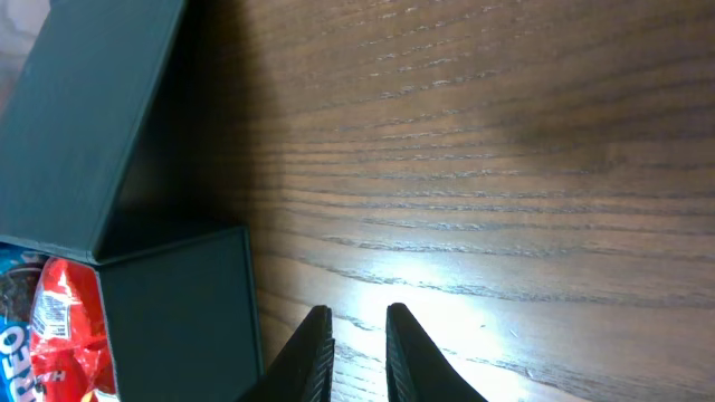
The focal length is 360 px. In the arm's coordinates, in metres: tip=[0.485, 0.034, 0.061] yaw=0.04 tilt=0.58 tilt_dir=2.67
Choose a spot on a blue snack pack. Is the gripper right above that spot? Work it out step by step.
Blue snack pack: pixel (20, 261)
Where the gripper would land: (436, 260)
Gap right in the image ≈ -0.256 m
Gap up in the image ≈ -0.029 m
Image right, in the arm's axes = (cos(yaw), sin(yaw)) = (cos(0.04), sin(0.04)) = (0.999, 0.040)
Image up, in the arm's axes = (-sin(yaw), cos(yaw)) = (-0.040, 0.999)
Move = gap right × image right + gap up × image up = -0.256 × (0.999, 0.040) + (-0.029) × (-0.040, 0.999) = (-0.255, -0.039) m
Goal = tip + move = (0.485, 0.034) + (-0.255, -0.039) = (0.230, -0.005) m
Distance to move = √((-0.255)² + (-0.039)²) = 0.258 m
Lined up (within 0.02 m)? 0.258 ≥ 0.02, so no
